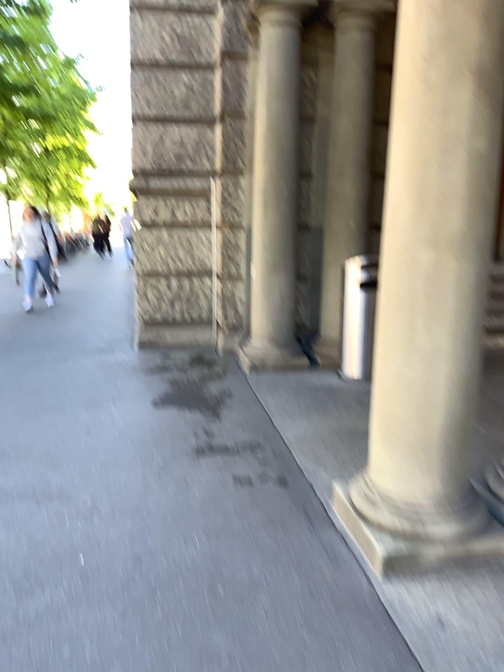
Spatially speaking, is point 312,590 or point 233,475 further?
point 233,475

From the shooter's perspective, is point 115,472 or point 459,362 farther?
point 115,472

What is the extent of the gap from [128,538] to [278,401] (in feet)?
6.72

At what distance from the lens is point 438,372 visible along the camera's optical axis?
84.4 inches

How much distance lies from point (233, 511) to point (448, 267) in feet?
4.95

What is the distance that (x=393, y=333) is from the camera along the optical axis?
2.20m

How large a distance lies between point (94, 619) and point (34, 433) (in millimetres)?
1934

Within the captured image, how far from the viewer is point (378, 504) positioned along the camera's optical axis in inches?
92.0

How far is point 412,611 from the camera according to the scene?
202 centimetres

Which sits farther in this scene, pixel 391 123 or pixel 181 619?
pixel 391 123

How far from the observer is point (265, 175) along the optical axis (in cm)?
488

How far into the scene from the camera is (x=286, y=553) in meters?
2.36

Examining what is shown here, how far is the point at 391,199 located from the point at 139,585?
178 centimetres

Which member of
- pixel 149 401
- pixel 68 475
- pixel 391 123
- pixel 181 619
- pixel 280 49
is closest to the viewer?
pixel 181 619

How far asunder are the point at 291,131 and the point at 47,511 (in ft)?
11.9

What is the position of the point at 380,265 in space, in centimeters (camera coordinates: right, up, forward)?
(50, 27, 221)

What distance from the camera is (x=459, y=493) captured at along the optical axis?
231 cm

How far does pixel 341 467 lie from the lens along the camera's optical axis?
318cm

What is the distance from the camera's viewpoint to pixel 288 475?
10.2ft

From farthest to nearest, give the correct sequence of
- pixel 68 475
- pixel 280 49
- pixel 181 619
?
pixel 280 49 > pixel 68 475 > pixel 181 619

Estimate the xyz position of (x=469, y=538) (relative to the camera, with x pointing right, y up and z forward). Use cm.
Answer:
(86, -81, 224)

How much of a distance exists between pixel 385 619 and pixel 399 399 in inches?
31.4

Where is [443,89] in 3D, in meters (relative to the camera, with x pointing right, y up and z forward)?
(0.67, 0.86, 1.97)
